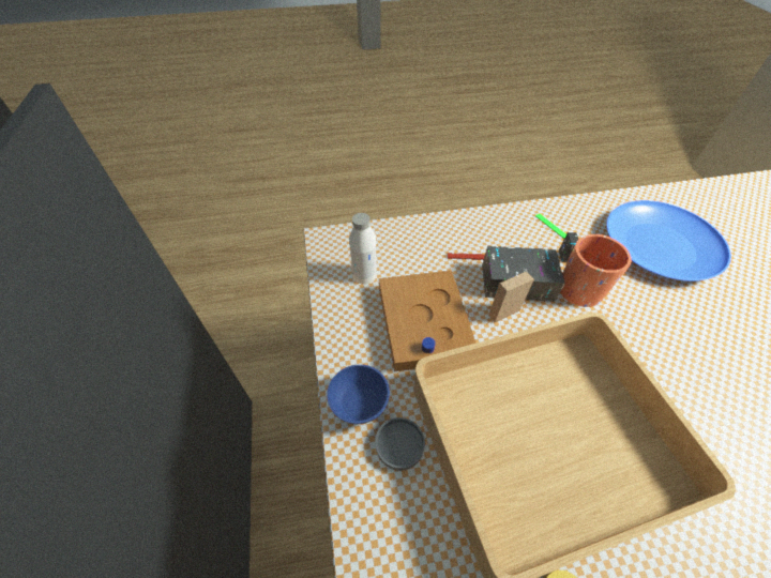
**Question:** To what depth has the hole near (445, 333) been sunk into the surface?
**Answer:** 6 millimeters

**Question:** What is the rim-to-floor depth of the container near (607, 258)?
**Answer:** 96 millimeters

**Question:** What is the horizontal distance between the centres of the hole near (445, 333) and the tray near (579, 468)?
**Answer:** 210 millimeters

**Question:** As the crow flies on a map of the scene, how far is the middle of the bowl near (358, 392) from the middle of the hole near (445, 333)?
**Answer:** 176 millimeters

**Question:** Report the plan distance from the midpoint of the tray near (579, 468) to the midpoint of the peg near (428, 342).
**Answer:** 213 millimeters

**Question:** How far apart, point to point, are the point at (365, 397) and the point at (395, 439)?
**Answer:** 79 millimeters

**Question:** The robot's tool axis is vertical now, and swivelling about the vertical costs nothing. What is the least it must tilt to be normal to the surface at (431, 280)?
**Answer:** 0 deg

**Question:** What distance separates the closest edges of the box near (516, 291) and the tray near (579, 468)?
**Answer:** 60 millimeters

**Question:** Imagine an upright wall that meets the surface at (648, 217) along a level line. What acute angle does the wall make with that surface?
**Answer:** 68 deg

